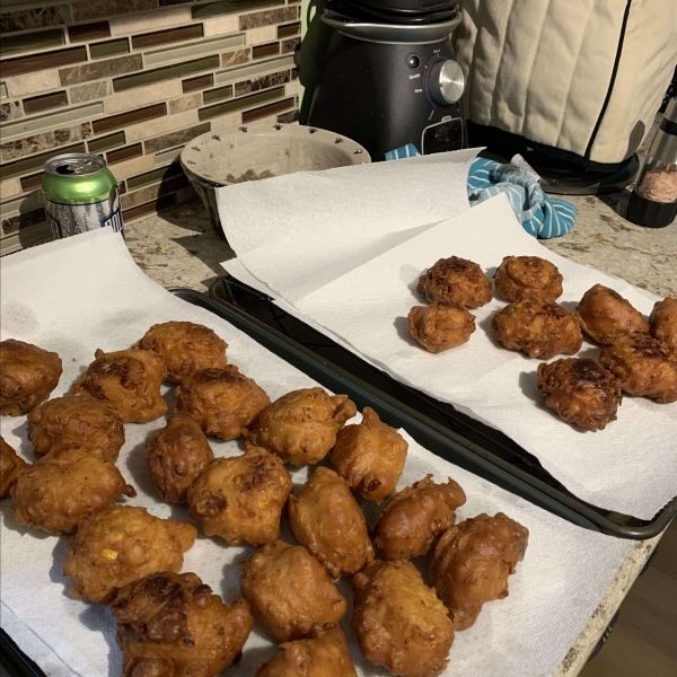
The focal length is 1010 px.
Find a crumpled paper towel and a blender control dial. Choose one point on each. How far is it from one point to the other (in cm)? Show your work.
Crumpled paper towel: at (339, 216), depth ~ 94.9 cm
Blender control dial: at (445, 81), depth ~ 102.3 cm
Difference in the image plane ~ 18.1 cm
Depth difference = 102.3 - 94.9 = 7.4 cm
Distance = sqrt(difference in the image plane**2 + depth difference**2) = sqrt(18.1**2 + 7.4**2) = 19.6 cm
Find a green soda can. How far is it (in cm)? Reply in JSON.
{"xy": [80, 194], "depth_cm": 81.6}
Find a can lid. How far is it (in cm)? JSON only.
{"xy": [75, 165], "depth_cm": 82.4}
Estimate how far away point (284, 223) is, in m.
0.93
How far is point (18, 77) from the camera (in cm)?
82.3
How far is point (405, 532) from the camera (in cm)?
66.6
